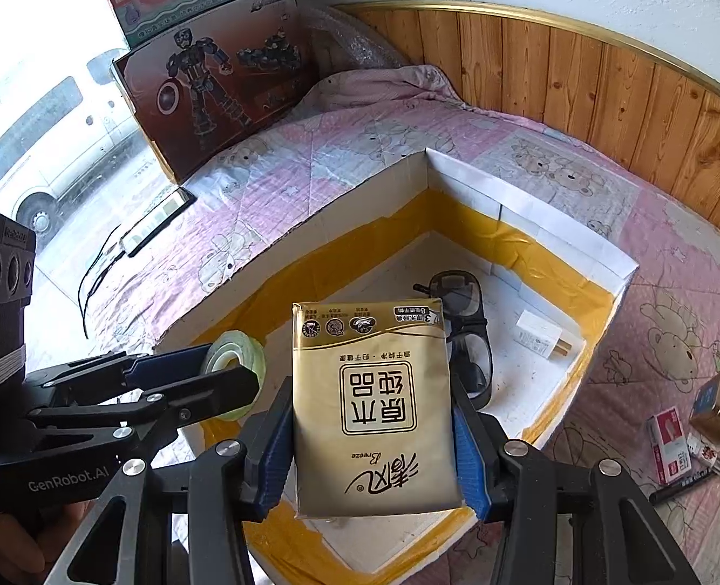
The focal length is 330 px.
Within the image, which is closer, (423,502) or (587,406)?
(423,502)

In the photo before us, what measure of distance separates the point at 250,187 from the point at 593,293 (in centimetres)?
53.1

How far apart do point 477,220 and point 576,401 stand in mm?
199

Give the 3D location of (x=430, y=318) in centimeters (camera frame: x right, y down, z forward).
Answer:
(2.4, 0.9, 11.2)

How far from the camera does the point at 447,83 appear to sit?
0.584 meters

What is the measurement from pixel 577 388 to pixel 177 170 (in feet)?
2.479

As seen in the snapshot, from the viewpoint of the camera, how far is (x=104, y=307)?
45.3 centimetres

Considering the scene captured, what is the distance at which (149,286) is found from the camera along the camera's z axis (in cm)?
45.1

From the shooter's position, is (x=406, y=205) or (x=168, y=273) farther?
(x=168, y=273)

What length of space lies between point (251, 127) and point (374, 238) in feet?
1.842

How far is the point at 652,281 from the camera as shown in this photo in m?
0.290

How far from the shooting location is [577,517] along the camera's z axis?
0.179 ft

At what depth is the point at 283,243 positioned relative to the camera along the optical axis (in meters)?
0.257

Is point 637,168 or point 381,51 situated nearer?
point 637,168

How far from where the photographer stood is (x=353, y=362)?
0.340 feet

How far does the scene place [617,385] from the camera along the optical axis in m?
0.241

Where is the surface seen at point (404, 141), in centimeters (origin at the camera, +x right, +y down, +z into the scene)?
(7.7, -26.7, 53.9)

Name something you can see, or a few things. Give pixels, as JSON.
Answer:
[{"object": "gold tin", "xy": [718, 408]}, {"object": "red-and-white packet", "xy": [669, 443]}]
